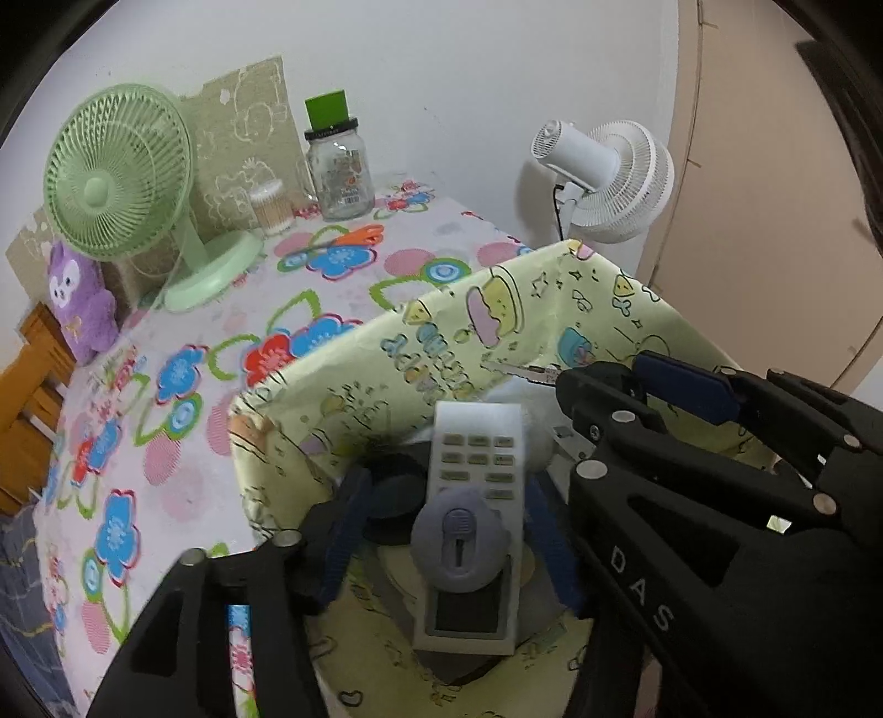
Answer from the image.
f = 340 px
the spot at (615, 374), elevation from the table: 8 cm
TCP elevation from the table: 7 cm
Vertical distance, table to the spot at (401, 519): 3 cm
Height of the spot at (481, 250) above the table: 0 cm
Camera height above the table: 19 cm
